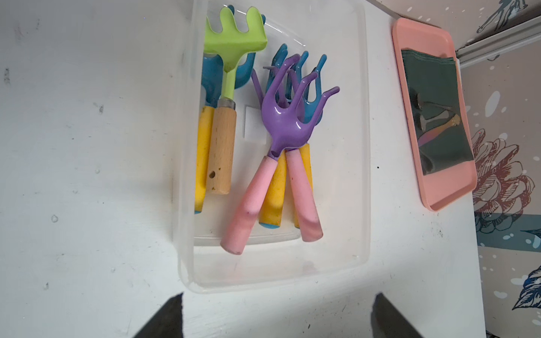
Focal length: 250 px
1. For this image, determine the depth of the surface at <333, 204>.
The camera is 37.6 cm from the surface at <333, 204>.
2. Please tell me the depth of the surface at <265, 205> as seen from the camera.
About 28.8 cm from the camera.
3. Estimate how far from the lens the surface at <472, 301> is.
I'd estimate 59.0 cm.
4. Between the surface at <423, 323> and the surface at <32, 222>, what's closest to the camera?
The surface at <32, 222>, by the look of it.
